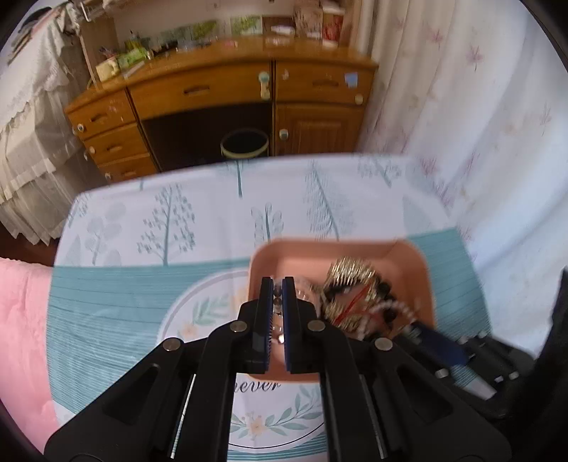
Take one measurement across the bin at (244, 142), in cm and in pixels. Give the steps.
True size ≈ 18.7 cm
Edges: (220, 146), (269, 141)
Size in the image = √((269 - 220)² + (146 - 141)²) = 49 px
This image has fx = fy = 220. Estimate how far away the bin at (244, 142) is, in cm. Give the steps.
Distance = focal length × true size / size in the image = 220 × 18.7 / 49 = 84.0 cm
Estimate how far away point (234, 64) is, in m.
0.524
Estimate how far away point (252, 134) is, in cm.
76.3
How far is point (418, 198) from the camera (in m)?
0.298
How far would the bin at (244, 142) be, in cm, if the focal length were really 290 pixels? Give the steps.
Distance = focal length × true size / size in the image = 290 × 18.7 / 49 = 110.7 cm
